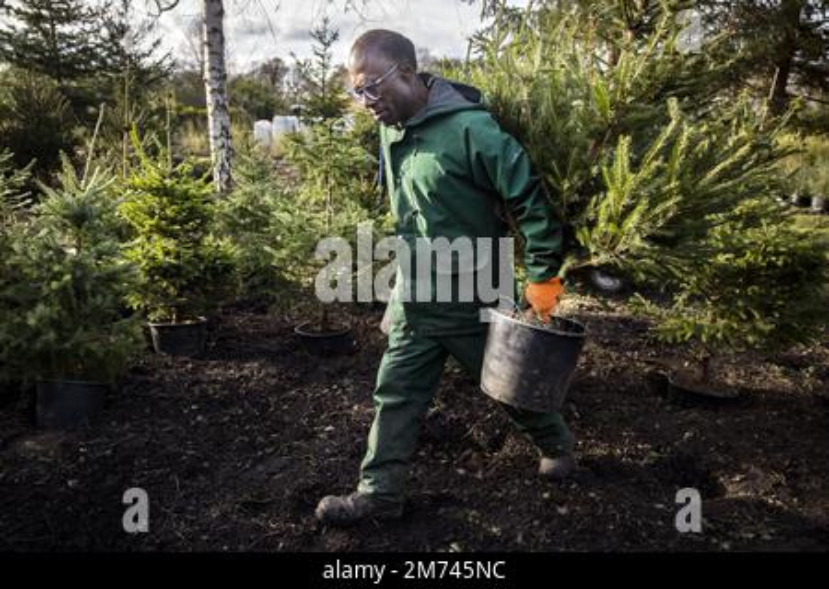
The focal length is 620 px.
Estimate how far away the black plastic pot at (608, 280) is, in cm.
334.4
